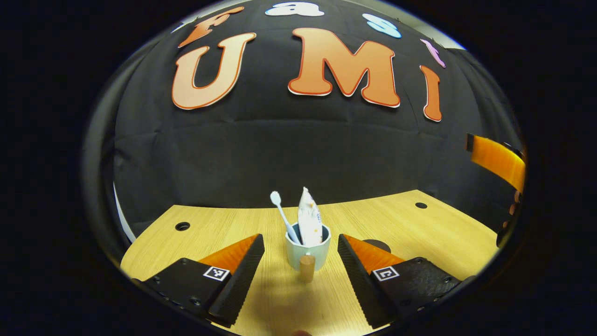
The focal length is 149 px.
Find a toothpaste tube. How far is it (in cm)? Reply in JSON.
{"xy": [308, 221], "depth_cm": 22.2}
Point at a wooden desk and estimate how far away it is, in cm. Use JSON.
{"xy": [225, 223], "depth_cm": 40.7}
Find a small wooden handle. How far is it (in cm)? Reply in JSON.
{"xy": [307, 268], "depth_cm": 17.4}
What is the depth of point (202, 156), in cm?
41.4
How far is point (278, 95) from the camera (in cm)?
35.8
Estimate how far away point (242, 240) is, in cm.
12.0
